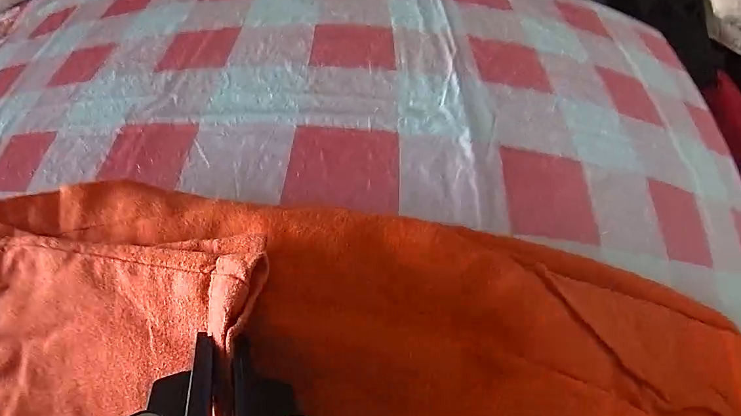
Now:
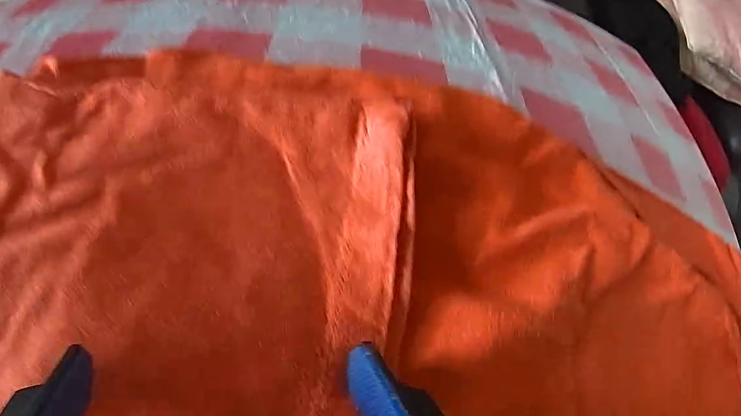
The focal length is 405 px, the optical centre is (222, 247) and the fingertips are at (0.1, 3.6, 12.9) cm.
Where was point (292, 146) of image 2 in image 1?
[154, 316]
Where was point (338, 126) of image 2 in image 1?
[191, 291]
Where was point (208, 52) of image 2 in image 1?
[113, 182]
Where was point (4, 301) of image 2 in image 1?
out of view
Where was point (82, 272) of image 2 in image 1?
out of view
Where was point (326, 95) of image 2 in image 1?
[187, 252]
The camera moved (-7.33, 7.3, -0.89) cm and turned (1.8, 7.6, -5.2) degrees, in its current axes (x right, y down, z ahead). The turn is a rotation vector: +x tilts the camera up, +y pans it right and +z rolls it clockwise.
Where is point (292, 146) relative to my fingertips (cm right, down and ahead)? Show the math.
Match in image 1: (154, 316)
Lens distortion: small
Corrected for the turn = (154, 316) rotated by (-1.8, -7.6, 5.2) degrees = (90, 322)
Parallax in x = 90 - 292 = -202 px
Pixels from centre = 90 - 222 = -132 px
Depth = (focal length * move right - pixels from centre * move ahead) / parallax = (405 * (-7.33) - (-132) * (-0.89)) / (-202) = (-2968.65 - 117.48) / (-202) = -3086.13 / (-202) = 15.3 cm
Right of the camera = (x - centre x) * depth / focal length = (292 - 222) * 15.3 / 405 = 2.6 cm
Down from the camera = (y - centre y) * depth / focal length = (146 - 247) * 15.3 / 405 = -3.8 cm
From the fingertips = (right, down, depth) - fingertips = (2.6, -3.8, 15.3) - (0.1, 3.6, 12.9) = (2.5, -7.4, 2.4) cm
Is that point where the fingertips would close? no
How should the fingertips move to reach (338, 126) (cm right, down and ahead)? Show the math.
Match in image 1: (191, 291)
Lens distortion: small
Corrected for the turn = (191, 291) rotated by (-1.8, -7.6, 5.2) degrees = (131, 299)
Parallax in x = 131 - 338 = -207 px
Pixels from centre = 131 - 222 = -91 px
Depth = (focal length * move right - pixels from centre * move ahead) / parallax = (405 * (-7.33) - (-91) * (-0.89)) / (-207) = (-2968.65 - 80.99) / (-207) = -3049.64 / (-207) = 14.7 cm
Right of the camera ~ 4.5 cm
Down from the camera ~ -4.7 cm
From the fingertips = (right, down, depth) - fingertips = (4.5, -4.7, 14.7) - (0.1, 3.6, 12.9) = (4.4, -8.3, 1.8) cm
Is that point where the fingertips would close? no
